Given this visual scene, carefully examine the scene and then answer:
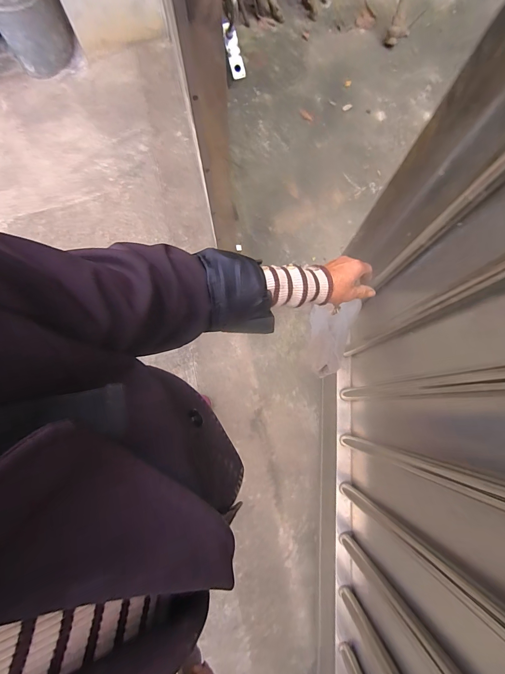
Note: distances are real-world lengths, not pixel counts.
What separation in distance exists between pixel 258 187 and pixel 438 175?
0.922 meters

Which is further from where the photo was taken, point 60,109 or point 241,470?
point 60,109

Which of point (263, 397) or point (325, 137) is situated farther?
point (325, 137)

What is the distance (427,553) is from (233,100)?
1677mm

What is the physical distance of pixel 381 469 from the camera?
0.799 meters

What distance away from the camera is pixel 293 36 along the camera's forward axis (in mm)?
1469

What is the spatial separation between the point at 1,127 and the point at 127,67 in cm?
62.1

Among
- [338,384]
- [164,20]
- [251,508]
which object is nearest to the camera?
[338,384]

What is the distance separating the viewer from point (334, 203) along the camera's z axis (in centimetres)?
135.0

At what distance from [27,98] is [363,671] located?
2307 millimetres

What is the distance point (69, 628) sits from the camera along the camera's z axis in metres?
0.169

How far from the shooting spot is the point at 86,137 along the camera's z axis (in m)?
1.398

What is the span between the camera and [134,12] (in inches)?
50.85

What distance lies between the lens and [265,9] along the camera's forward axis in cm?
146.8

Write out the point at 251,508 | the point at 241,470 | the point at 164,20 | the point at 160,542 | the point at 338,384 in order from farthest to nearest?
the point at 164,20 → the point at 251,508 → the point at 338,384 → the point at 241,470 → the point at 160,542

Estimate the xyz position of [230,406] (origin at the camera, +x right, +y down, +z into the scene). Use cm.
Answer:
(-8.1, 25.7, 119.1)

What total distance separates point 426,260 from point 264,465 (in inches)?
33.38

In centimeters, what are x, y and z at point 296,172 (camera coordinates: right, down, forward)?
(18.7, -70.4, 138.4)

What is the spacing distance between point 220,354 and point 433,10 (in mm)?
1885

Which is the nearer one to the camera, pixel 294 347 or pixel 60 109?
pixel 294 347

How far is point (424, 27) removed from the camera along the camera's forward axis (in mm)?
1514

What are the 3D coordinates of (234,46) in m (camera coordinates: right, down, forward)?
(-0.024, -0.384, 0.427)

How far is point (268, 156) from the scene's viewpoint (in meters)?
1.393
